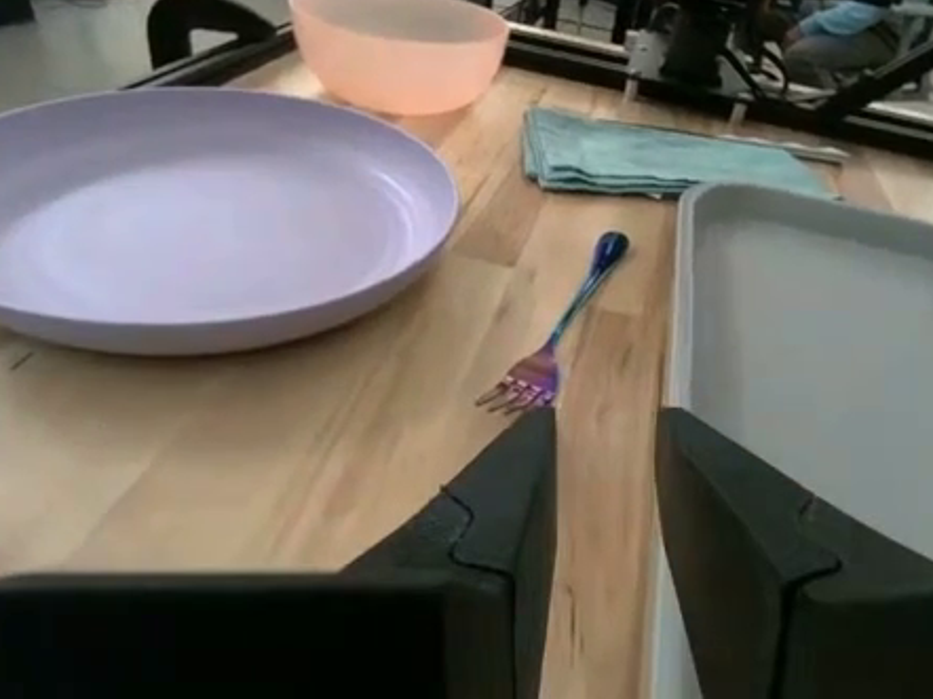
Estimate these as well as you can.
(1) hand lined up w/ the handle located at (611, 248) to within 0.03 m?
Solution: no
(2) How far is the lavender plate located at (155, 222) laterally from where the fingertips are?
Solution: 0.218 m to the left
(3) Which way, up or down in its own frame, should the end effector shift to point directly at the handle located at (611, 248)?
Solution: down
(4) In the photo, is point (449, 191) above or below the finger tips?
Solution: above
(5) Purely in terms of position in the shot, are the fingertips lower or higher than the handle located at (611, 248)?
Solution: lower
